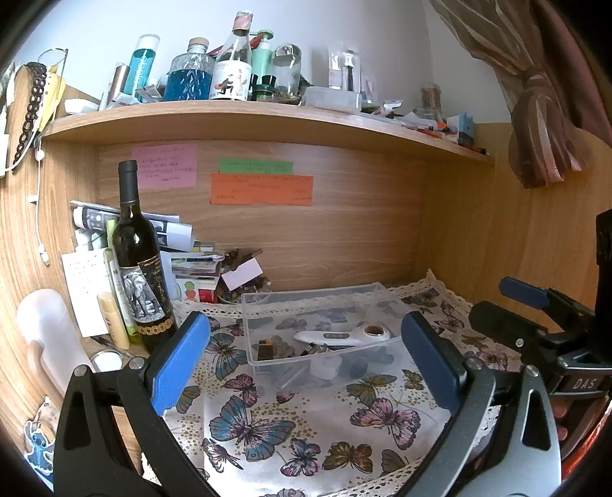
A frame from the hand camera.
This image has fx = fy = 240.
Operator: Pixel [124, 139] or the butterfly cloth at pixel [267, 412], which one's closer?
Robot: The butterfly cloth at pixel [267, 412].
Operator: Give me the range from the camera to the crowded shelf at pixel [244, 118]. No need to be exact.
Robot: 237 millimeters.
Operator: If I'm looking through this camera, how far away is pixel [353, 187]? No need to be exact.
Robot: 501 millimeters.
Operator: Could you check if the dark wine bottle at pixel [140, 263] is closer to the camera than 400 millimeters? Reply YES or NO.
Robot: YES.
Operator: Tell me the distance from the camera to pixel [267, 363]. No need to be exact.
Robot: 224 millimeters.
Operator: How much distance separates the camera from pixel [253, 240]? No need to be exact.
Robot: 473 millimeters.
